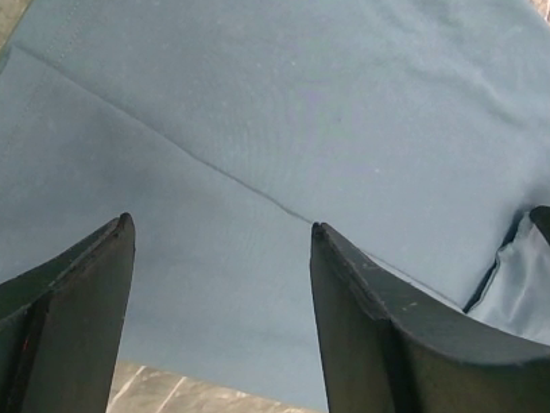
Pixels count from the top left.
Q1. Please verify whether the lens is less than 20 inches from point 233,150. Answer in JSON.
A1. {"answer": true}

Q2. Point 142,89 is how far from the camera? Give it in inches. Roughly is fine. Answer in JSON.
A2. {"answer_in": 10}

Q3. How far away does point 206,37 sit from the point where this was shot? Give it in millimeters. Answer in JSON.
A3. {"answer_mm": 269}

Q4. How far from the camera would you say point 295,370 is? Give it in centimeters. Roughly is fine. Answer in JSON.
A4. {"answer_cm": 38}

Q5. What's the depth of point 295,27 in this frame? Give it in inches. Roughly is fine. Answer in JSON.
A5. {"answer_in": 12}

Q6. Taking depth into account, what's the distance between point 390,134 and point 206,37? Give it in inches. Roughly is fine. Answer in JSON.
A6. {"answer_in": 6}

